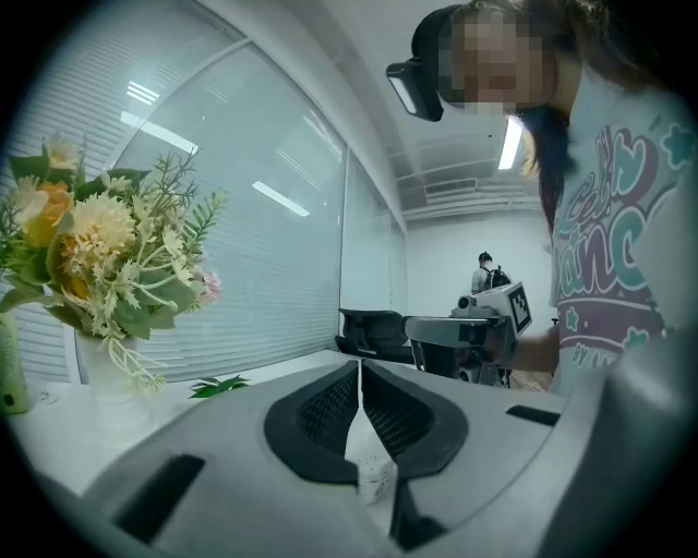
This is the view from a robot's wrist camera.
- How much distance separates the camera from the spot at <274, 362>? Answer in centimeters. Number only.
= 56.6
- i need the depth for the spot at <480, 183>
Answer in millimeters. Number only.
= 2140
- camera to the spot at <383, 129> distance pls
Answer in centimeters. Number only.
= 184.8
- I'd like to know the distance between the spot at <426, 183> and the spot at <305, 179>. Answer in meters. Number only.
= 2.758
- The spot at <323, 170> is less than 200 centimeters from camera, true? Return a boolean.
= True
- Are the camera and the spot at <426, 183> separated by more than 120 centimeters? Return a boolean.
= True
